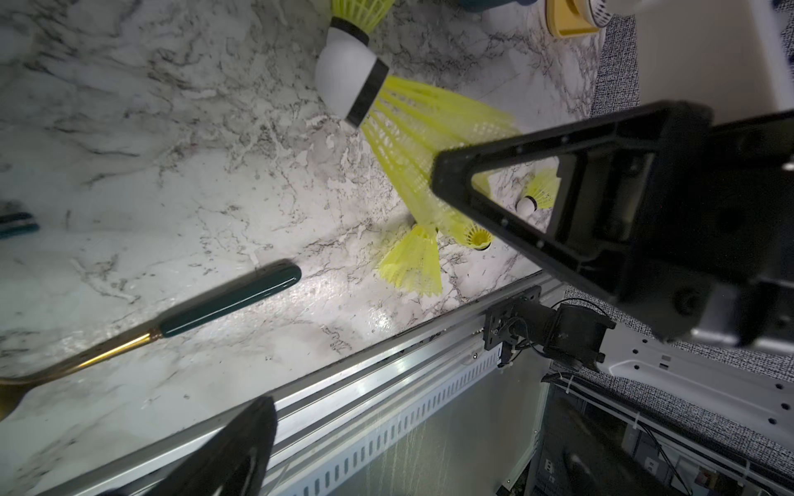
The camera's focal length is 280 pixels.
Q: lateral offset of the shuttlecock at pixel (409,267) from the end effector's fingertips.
right: 0.004 m
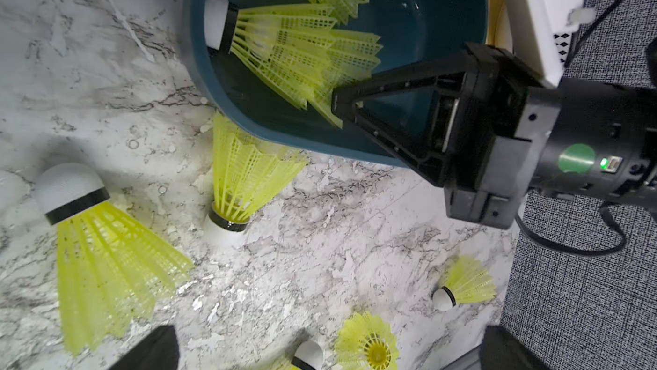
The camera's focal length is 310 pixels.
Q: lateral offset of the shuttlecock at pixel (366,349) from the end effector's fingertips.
right: 0.045 m
